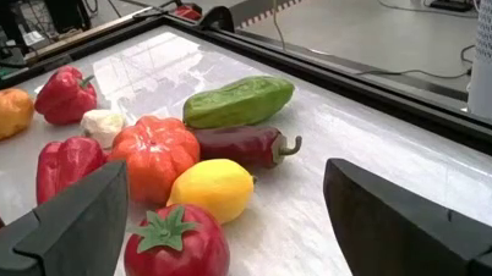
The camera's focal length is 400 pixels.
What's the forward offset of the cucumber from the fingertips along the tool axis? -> Approximately 30.5 centimeters.
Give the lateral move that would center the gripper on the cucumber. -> 4.8 centimeters right.
